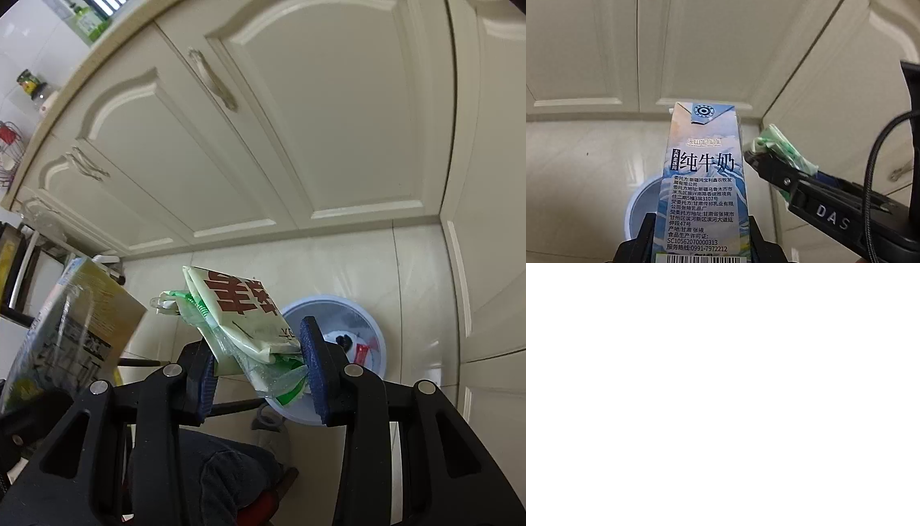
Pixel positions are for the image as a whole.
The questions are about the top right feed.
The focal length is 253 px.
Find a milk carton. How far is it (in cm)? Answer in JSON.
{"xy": [703, 200], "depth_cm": 10.8}
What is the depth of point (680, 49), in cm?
58.9
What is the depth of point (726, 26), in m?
0.52
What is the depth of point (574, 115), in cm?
84.7
